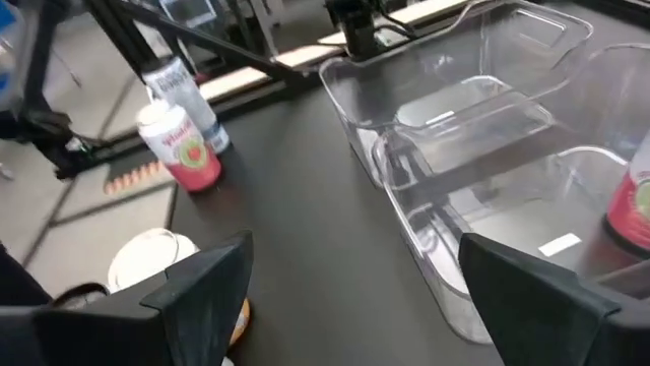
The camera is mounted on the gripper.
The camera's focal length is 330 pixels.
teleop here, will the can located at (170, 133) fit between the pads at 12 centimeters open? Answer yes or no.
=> yes
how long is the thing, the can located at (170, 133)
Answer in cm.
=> 13.6 centimeters
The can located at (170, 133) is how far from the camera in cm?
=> 43.2 centimeters
